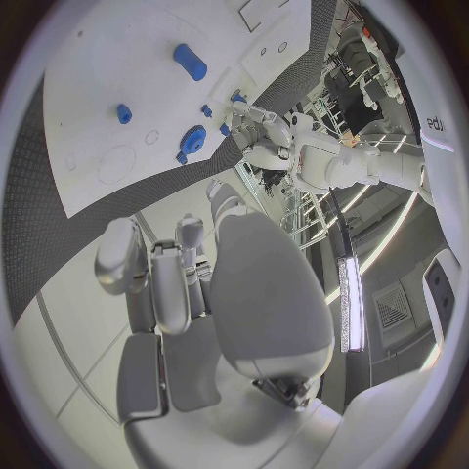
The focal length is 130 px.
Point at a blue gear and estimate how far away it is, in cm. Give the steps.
Pixel: (192, 141)
Edge pixels: (181, 152), (204, 129)
Size in pixels = sqrt((204 - 181)^2 + (152 - 129)^2) = 33 px
Real size: about 6.1 cm
Distance from the camera = focal length * real size / size in pixels = 130 * 6.1 / 33 = 24.0 cm
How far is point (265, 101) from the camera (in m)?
0.311
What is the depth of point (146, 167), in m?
0.210
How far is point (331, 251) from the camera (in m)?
2.246
